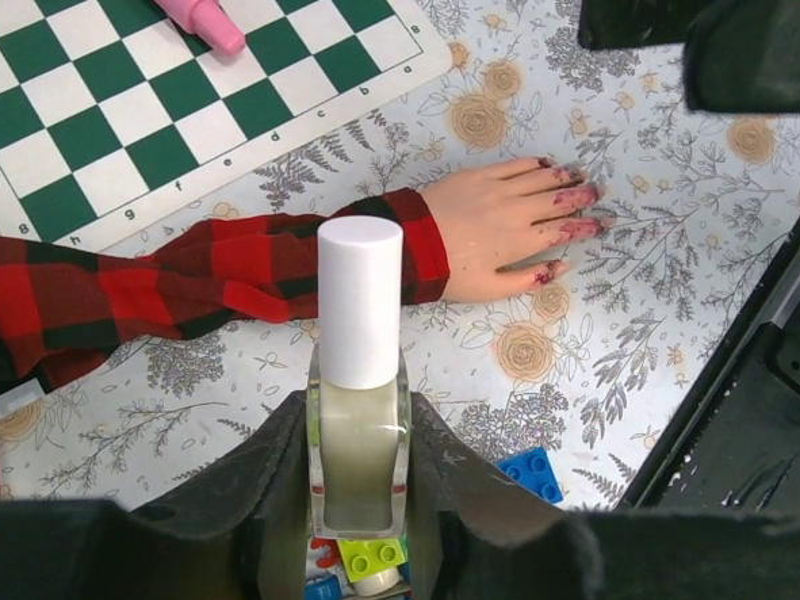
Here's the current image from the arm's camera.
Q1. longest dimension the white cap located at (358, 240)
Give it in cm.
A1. 3.2 centimetres

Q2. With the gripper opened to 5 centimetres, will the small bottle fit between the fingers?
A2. yes

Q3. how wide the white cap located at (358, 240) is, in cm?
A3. 1.5 centimetres

